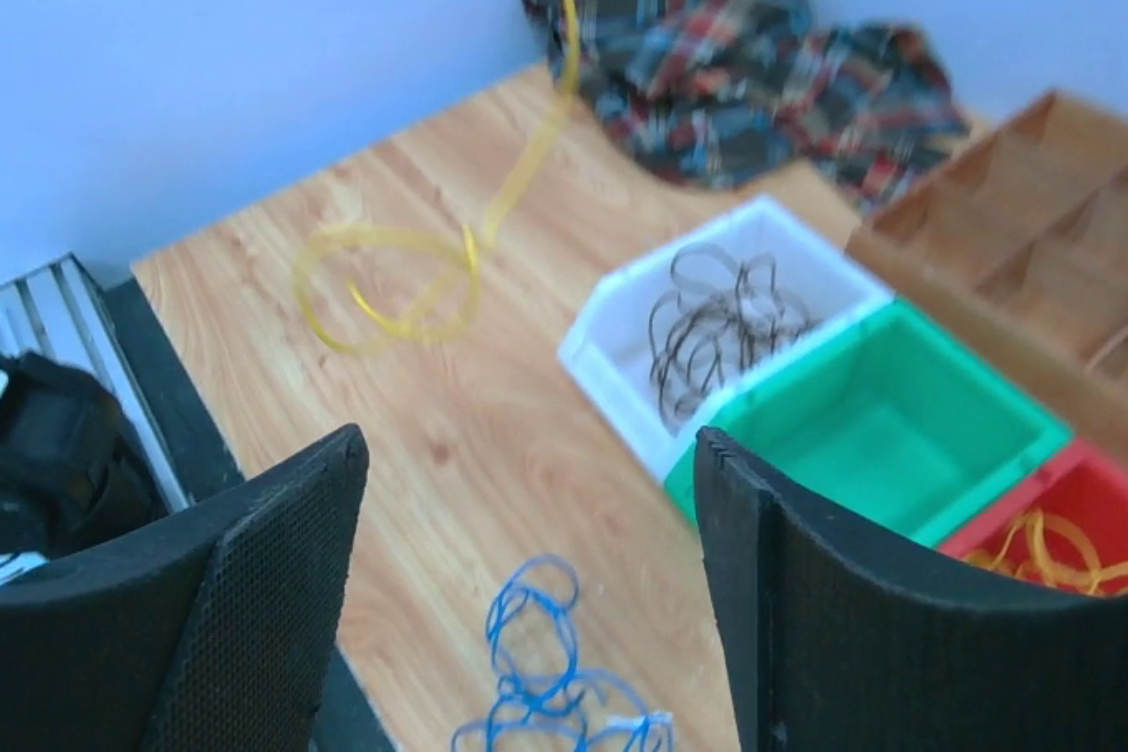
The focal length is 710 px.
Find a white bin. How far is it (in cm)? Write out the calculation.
Position in the image: (603, 353)
Edge pixels: (598, 407), (816, 234)
Size in pixels = sqrt((816 - 598)^2 + (407 - 234)^2) = 278 px
True size ≈ 18.7 cm
Distance from the camera = focal length * true size / size in pixels = 710 * 18.7 / 278 = 47.8 cm
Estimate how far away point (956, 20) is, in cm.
64.2
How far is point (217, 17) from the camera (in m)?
0.600
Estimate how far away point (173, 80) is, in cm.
60.9
